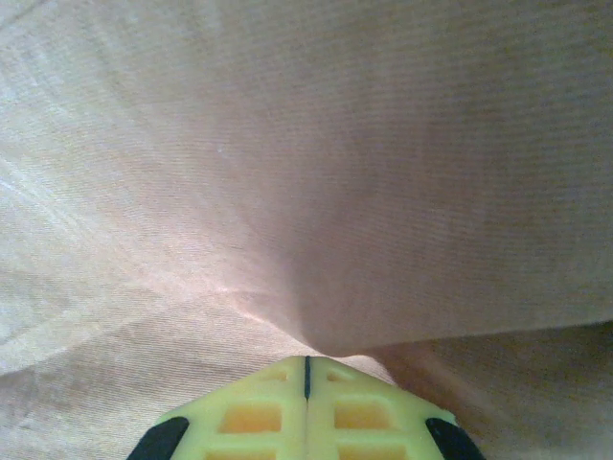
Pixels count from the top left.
Which is nearer in depth, the point at x=230, y=422 or the point at x=159, y=343? Answer in a sentence.
Answer:
I'd say the point at x=230, y=422.
What's the straight distance from the point at x=578, y=424 over to the point at x=278, y=90? Answer in a sentence.
Answer:
The distance is about 11 centimetres.
Please estimate how far the point at x=282, y=130 lies from the point at x=437, y=349. Tell me briefly.
Answer:
Close to 7 centimetres.
